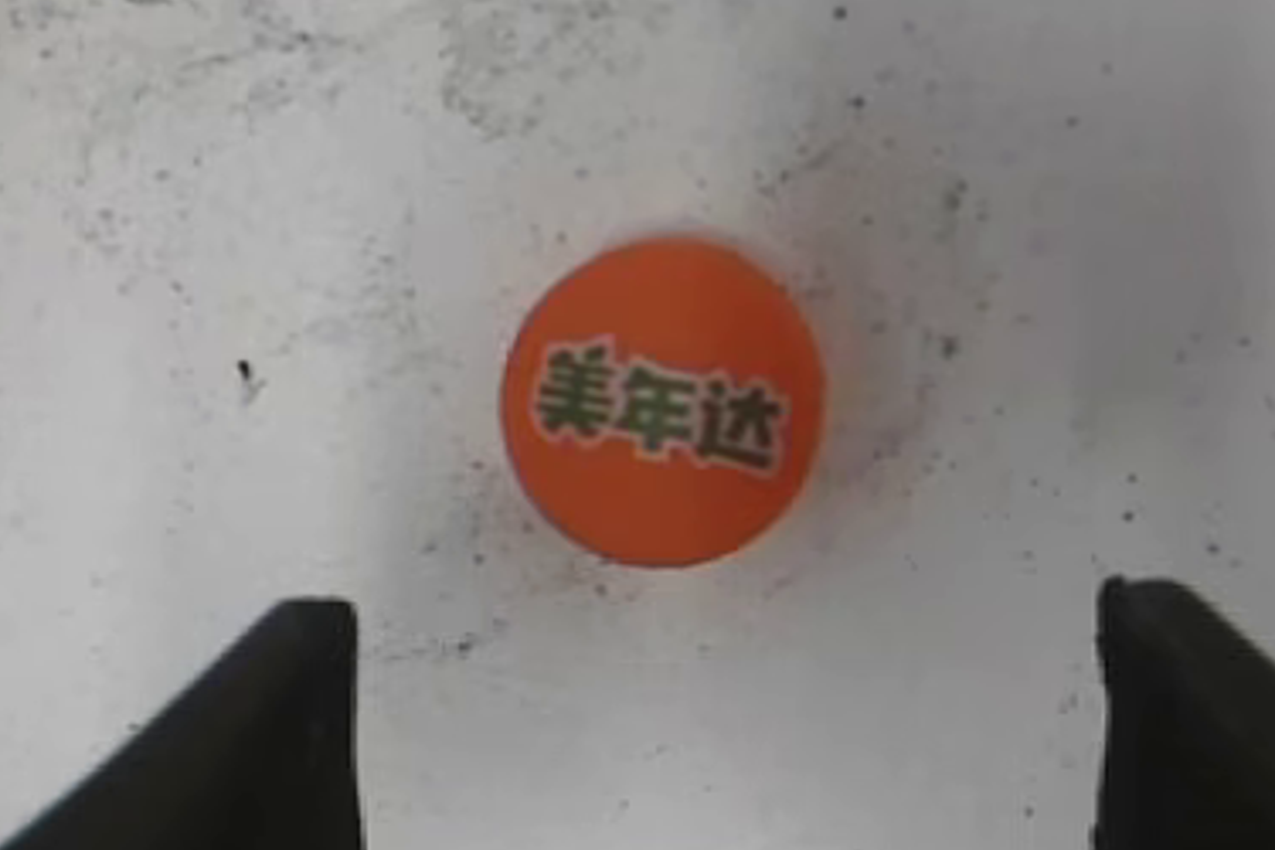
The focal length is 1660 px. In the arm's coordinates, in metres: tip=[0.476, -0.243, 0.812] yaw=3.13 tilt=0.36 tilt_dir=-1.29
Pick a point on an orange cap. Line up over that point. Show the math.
Orange cap: at (661, 399)
Where the gripper would land: (764, 618)
Offset right in the picture ≈ -0.007 m
Offset up in the picture ≈ 0.022 m
Picture right, in the arm's axes = (cos(yaw), sin(yaw)) = (cos(3.13), sin(3.13)) = (-1.000, 0.012)
Picture up, in the arm's axes = (-sin(yaw), cos(yaw)) = (-0.012, -1.000)
Move = offset right × picture right + offset up × picture up = -0.007 × (-1.000, 0.012) + 0.022 × (-0.012, -1.000) = (0.007, -0.022) m
Target = tip + move = (0.476, -0.243) + (0.007, -0.022) = (0.483, -0.265) m
Distance to move = √(0.007² + (-0.022)²) = 0.023 m
Lined up already (within 0.02 m)? 0.023 ≥ 0.02, so no
